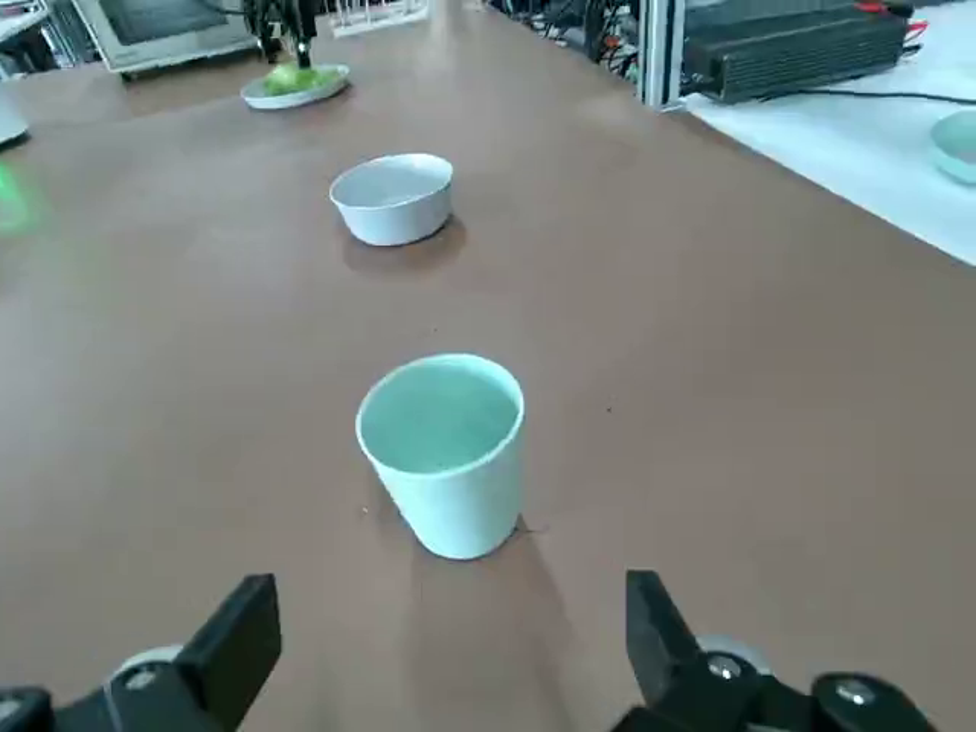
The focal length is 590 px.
Question: which way should the gripper go, right or left, to give the bowl at (388, 212) more room?
Answer: Right

Question: Gripper needs clearance from the cup. Right or left?
Answer: Right

Question: Does moving the bowl at (388, 212) to where the cup is mean moving it farther from the camera or closer to the camera?
Answer: Closer

Question: The bowl at (388, 212) doesn't move. Which direction in the frame, up or down, does the cup have to travel to reach it?
Answer: Up

